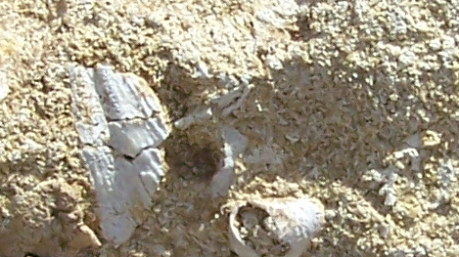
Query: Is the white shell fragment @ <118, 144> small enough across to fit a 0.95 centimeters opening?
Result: No
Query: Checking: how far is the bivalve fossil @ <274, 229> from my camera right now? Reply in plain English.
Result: Close to 39.8 centimeters.
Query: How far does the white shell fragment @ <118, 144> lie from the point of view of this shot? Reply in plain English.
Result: Depth: 39.4 centimeters.
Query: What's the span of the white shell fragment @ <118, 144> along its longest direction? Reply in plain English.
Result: 4.2 centimeters, roughly.
